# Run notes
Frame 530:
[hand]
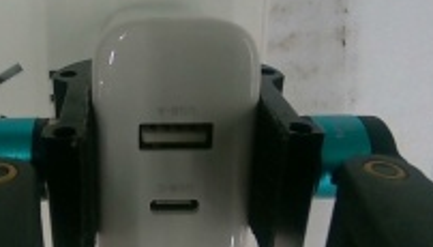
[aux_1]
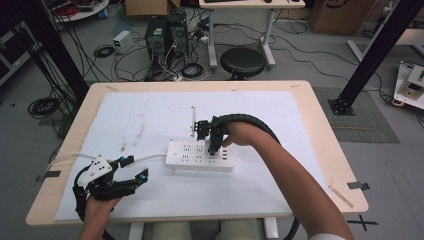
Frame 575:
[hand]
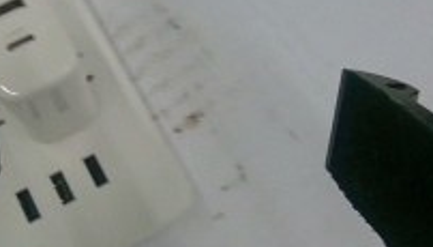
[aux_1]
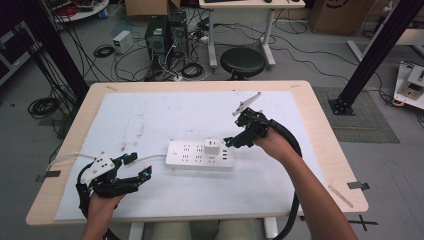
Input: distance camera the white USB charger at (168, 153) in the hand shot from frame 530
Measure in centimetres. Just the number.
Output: 9.3
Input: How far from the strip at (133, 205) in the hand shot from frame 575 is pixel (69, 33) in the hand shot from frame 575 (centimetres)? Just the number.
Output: 7.5
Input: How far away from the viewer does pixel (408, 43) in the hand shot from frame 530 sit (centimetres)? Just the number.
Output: 18.1
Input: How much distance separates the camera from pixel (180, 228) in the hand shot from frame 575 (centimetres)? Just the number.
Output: 20.1
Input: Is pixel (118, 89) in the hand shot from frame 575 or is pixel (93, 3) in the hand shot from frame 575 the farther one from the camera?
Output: pixel (93, 3) in the hand shot from frame 575
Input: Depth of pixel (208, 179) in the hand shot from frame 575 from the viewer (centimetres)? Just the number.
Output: 21.0
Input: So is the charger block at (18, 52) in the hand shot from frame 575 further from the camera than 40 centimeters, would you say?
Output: no
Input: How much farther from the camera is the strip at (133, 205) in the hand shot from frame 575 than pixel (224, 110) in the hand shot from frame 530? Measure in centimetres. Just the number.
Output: 7.6
